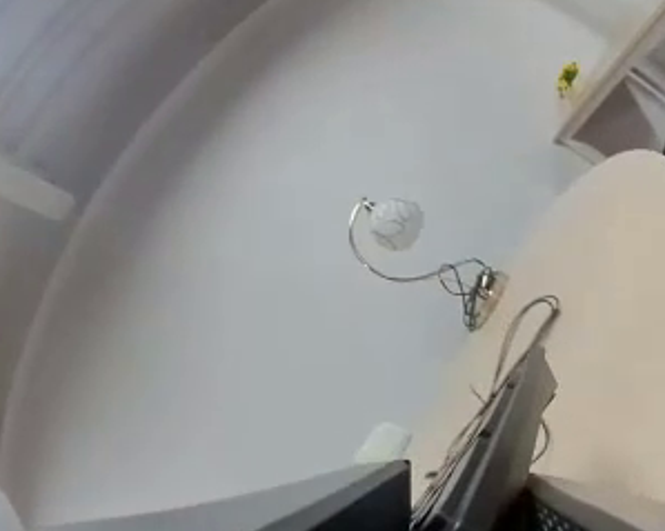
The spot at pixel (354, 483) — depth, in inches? 3.2 in
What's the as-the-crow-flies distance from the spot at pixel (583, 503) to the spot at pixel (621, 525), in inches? 0.6 in
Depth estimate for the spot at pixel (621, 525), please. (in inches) 1.5 in
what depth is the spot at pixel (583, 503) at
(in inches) 2.1 in
